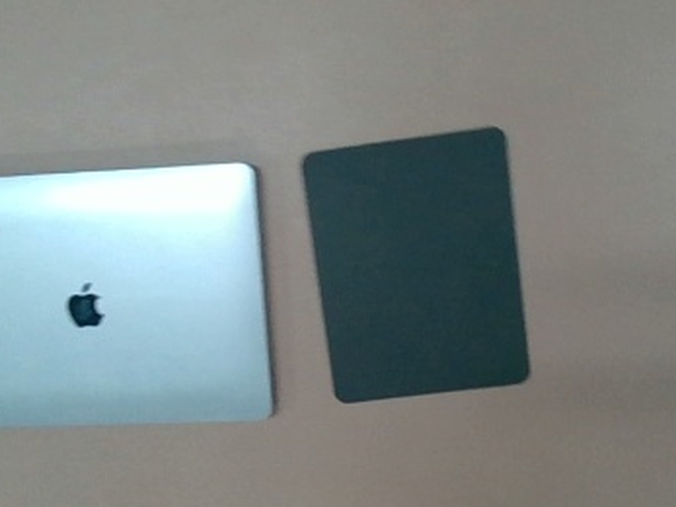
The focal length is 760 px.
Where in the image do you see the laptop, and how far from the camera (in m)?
(88, 293), 0.638 m

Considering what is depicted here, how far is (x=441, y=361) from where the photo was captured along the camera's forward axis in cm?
61.7

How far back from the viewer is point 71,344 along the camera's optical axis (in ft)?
2.115

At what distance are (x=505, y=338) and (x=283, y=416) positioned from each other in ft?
0.649

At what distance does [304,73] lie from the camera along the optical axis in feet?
2.001

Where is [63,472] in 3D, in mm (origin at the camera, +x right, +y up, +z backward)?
(-241, -193, -663)

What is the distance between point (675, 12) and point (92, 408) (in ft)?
1.865

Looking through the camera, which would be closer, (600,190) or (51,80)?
(600,190)

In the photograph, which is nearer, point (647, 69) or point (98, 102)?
point (647, 69)

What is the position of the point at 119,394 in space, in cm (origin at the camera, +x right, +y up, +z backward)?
(-18.4, -12.1, -64.4)

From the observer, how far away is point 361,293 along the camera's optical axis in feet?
2.031

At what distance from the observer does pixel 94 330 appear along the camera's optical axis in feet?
2.102

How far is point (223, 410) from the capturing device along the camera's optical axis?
635 millimetres

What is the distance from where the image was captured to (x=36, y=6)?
2.064 ft

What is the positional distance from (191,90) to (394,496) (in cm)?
37.4

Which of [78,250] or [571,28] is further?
[78,250]

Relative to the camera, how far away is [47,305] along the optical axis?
25.34 inches

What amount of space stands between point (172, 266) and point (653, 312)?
39.3cm
